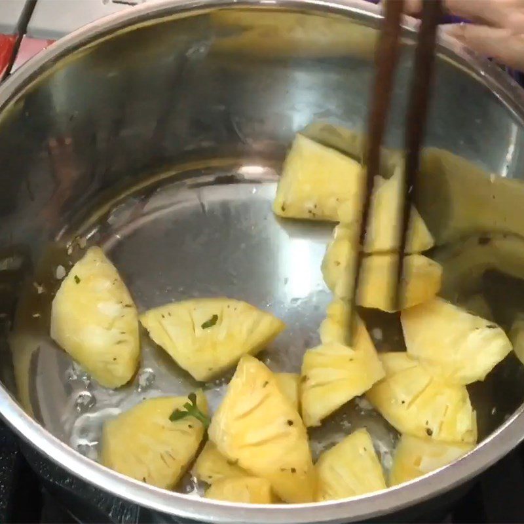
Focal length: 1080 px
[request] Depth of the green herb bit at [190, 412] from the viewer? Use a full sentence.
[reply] The range from the camera to the green herb bit at [190, 412] is 480mm.
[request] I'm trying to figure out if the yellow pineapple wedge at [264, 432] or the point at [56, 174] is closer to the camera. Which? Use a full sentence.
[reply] Of the two, the yellow pineapple wedge at [264, 432] and the point at [56, 174], the one nearest the camera is the yellow pineapple wedge at [264, 432].
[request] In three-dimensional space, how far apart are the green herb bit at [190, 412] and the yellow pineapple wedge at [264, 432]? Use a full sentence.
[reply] Going straight from the green herb bit at [190, 412] to the yellow pineapple wedge at [264, 432] covers 42mm.
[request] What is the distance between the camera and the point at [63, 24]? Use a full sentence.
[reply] The point at [63, 24] lies at roughly 580mm from the camera.
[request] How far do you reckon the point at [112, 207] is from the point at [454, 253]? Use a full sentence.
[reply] Going straight from the point at [112, 207] to the point at [454, 253] covers 187mm.
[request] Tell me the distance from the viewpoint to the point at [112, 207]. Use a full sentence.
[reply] The camera's distance to the point at [112, 207] comes out to 592mm.
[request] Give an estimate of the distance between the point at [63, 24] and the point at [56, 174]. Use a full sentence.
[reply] Between the point at [63, 24] and the point at [56, 174], the distance is 84mm.
